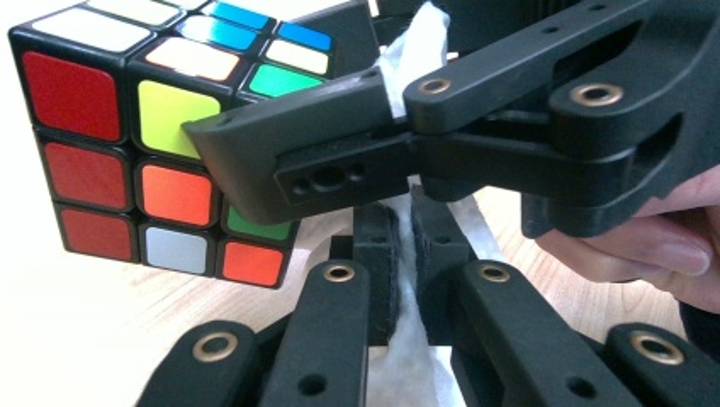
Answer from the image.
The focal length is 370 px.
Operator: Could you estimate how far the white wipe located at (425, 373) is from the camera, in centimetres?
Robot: approximately 9.3 centimetres
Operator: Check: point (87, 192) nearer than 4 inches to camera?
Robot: yes
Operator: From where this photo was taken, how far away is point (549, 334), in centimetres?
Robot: approximately 6.4 centimetres
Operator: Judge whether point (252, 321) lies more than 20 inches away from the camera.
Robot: no
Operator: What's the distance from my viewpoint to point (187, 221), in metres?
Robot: approximately 0.073 metres
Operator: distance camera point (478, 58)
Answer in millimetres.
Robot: approximately 54 millimetres
